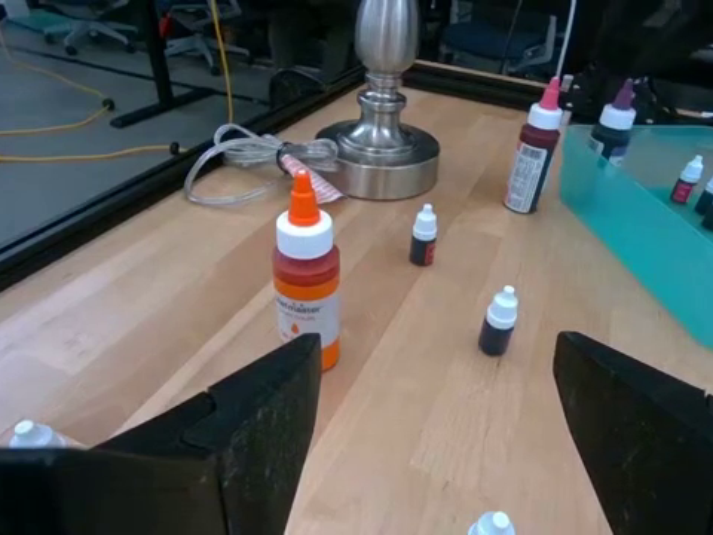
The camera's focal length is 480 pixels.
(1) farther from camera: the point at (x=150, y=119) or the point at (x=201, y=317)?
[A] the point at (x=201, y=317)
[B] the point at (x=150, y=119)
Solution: [B] the point at (x=150, y=119)
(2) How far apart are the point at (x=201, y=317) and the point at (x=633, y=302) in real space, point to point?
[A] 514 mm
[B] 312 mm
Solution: [B] 312 mm
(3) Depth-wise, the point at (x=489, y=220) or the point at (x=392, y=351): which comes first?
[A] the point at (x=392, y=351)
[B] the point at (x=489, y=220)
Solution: [A] the point at (x=392, y=351)
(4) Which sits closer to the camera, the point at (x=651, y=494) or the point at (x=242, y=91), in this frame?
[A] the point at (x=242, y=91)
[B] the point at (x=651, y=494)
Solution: [B] the point at (x=651, y=494)
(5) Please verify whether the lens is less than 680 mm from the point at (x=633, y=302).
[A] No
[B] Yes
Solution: [B] Yes
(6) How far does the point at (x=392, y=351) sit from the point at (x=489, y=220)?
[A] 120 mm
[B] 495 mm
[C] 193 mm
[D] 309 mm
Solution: [C] 193 mm
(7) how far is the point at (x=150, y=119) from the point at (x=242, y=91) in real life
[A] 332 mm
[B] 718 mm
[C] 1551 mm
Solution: [B] 718 mm
